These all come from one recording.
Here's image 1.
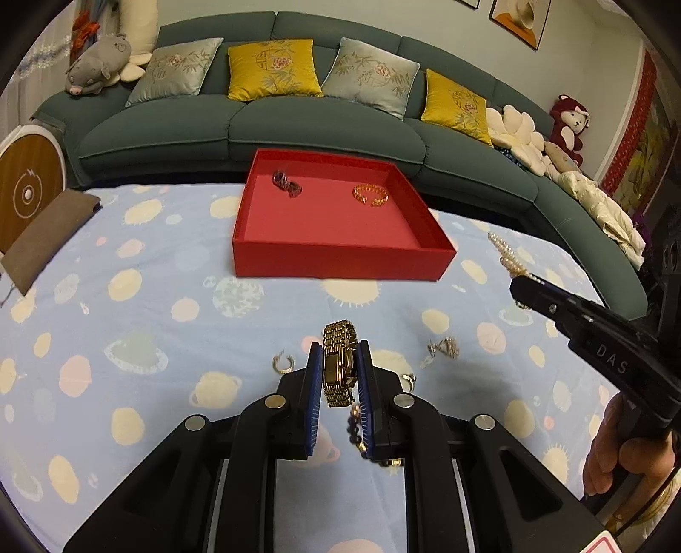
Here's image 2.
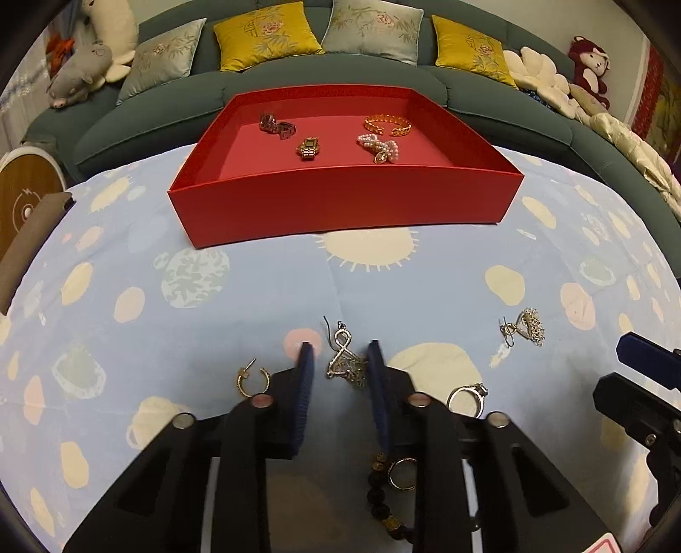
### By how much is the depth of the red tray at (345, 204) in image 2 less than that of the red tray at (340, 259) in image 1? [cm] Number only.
10.3

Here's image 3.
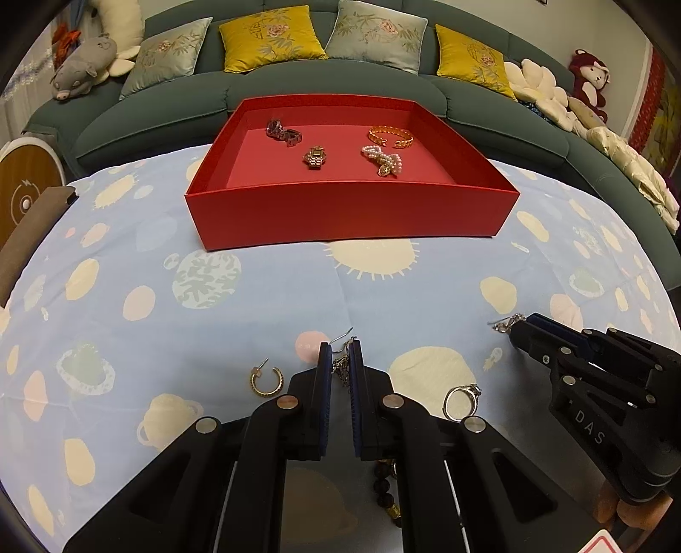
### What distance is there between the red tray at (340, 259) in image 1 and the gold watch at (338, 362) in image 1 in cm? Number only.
15.3

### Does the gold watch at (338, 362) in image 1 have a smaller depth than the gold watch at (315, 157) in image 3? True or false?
true

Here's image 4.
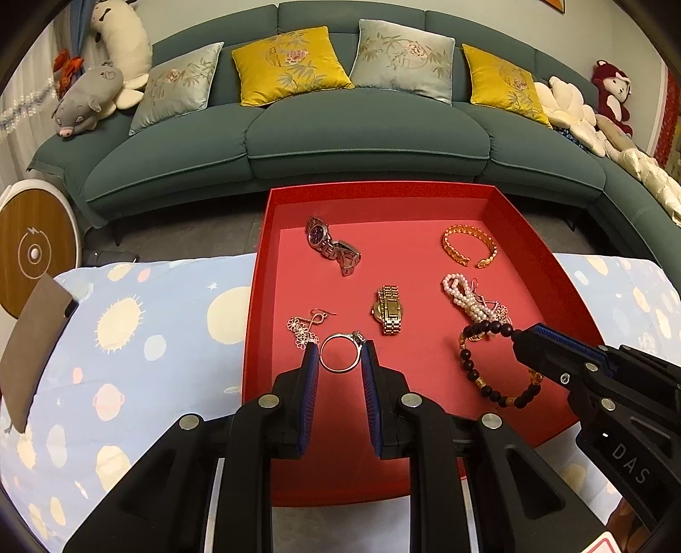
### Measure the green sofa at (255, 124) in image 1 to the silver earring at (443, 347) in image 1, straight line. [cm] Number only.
83.7

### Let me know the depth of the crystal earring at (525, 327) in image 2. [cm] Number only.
13.5

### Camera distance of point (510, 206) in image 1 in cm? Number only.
101.8

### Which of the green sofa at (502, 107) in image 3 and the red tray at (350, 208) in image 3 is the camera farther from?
green sofa

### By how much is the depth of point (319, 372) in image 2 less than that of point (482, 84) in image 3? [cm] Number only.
67.8

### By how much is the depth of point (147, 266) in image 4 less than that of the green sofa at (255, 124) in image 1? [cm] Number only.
47.5

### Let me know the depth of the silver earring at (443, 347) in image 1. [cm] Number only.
25.2

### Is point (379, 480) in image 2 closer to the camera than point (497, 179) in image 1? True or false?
true

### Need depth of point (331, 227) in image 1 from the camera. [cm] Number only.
34.2

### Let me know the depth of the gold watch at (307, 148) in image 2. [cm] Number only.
22.3

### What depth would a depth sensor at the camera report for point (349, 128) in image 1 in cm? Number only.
77.8

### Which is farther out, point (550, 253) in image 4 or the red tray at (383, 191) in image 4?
red tray at (383, 191) in image 4

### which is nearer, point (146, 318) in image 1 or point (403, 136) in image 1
point (146, 318) in image 1

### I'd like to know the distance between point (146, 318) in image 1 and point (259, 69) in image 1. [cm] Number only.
114.8

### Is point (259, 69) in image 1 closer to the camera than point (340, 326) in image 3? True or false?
false

